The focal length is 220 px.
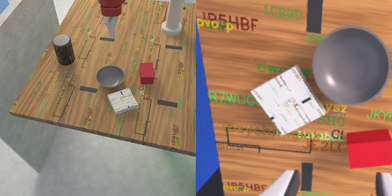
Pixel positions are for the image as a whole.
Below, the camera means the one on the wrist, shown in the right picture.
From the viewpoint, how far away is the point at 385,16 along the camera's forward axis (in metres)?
0.307

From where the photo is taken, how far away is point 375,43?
30.5 cm

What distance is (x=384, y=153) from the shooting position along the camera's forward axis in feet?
1.071

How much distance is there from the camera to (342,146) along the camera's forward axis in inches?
15.20

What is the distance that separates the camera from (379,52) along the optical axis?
308 mm

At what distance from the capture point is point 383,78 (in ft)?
1.017

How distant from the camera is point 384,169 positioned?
381 millimetres
